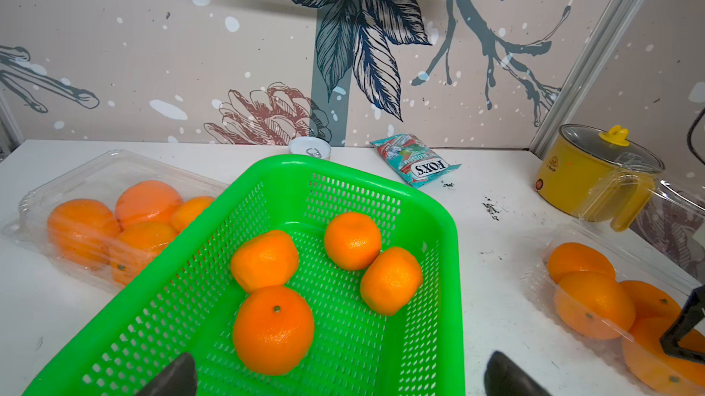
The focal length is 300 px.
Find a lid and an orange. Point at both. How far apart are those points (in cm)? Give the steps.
Lid: pixel (630, 156), depth ≈ 52.1 cm
Orange: pixel (275, 320), depth ≈ 26.7 cm
Difference in the image plane ≈ 60.0 cm
Depth difference = 52.1 - 26.7 = 25.4 cm
Distance = sqrt(difference in the image plane^2 + depth difference^2) = sqrt(60.0^2 + 25.4^2) = 65.2 cm
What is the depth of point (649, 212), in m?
0.61
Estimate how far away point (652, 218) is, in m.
0.61
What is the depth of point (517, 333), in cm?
36.9
